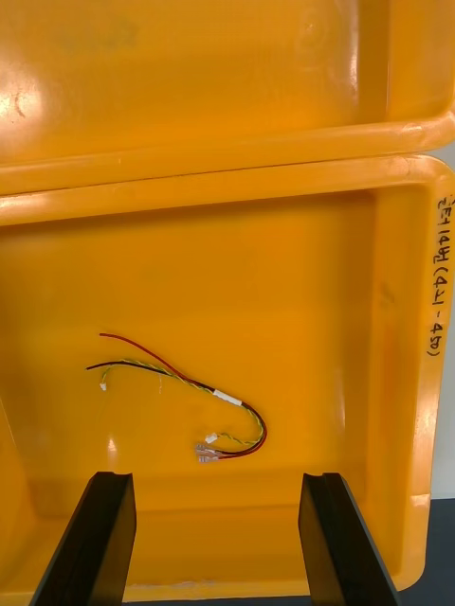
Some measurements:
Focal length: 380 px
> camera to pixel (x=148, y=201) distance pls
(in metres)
about 0.193 metres
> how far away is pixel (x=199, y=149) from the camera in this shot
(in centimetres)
about 18.5 centimetres
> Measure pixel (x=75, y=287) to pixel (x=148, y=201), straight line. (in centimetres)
about 11.6 centimetres
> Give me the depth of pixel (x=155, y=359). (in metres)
about 0.293 metres
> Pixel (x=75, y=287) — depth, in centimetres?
about 27.6 centimetres
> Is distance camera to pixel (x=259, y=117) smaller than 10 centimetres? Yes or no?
no
